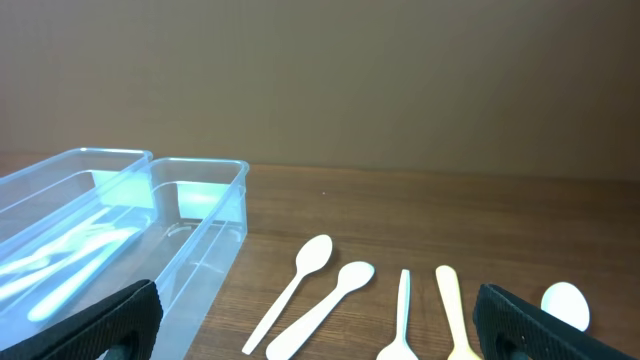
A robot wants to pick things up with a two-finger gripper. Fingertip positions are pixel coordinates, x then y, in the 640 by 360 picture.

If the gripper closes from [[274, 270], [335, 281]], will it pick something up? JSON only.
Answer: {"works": false, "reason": "slips"}

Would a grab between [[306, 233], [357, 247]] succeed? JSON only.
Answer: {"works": false, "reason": "slips"}

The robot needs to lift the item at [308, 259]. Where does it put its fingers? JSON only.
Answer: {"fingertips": [[295, 250], [336, 265]]}

